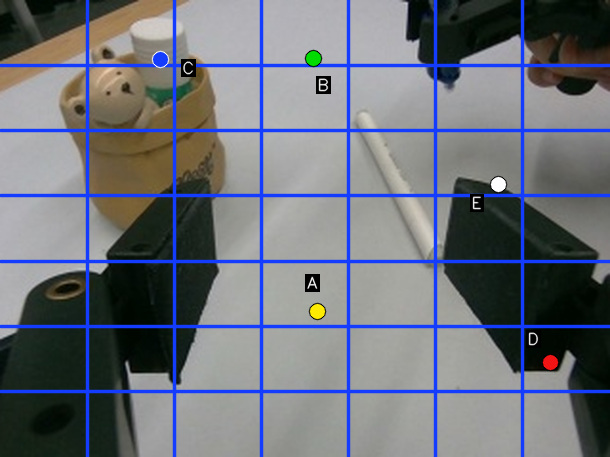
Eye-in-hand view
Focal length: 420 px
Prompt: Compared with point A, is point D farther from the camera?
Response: nope

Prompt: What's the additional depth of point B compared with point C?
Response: approx. 20.2 centimeters

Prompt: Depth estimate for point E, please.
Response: approx. 28.2 centimeters

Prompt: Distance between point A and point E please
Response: approx. 16.0 centimeters

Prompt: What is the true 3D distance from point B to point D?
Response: approx. 37.1 centimeters

